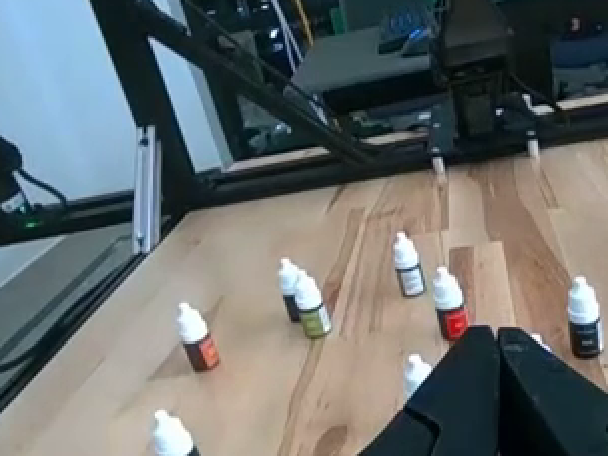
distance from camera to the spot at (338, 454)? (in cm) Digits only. 35.0
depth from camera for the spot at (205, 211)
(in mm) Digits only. 817
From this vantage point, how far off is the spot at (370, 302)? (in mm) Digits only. 492
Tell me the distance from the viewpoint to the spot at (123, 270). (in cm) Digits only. 70.6
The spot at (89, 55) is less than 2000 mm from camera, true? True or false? false
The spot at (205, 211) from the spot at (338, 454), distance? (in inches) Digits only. 19.9
